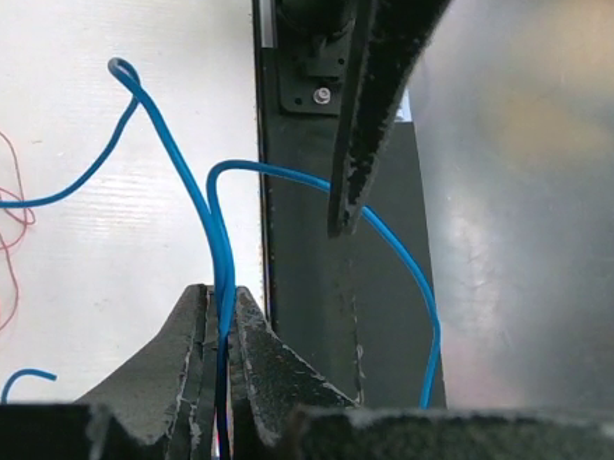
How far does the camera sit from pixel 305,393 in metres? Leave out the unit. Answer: 0.081
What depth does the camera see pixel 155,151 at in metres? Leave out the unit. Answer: 0.455
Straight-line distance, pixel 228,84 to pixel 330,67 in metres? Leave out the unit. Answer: 0.088
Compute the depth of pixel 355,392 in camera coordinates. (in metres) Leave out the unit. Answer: 0.453
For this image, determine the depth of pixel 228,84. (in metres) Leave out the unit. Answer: 0.489
